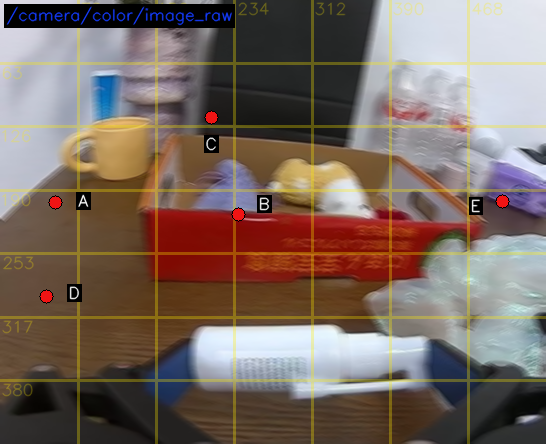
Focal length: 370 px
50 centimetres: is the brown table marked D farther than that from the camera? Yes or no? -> no
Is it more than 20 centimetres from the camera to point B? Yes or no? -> yes
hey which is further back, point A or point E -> point E
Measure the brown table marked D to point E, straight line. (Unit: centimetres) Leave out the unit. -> 75.5
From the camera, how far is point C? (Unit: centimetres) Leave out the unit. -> 59.7
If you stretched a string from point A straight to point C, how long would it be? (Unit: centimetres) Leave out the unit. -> 28.8
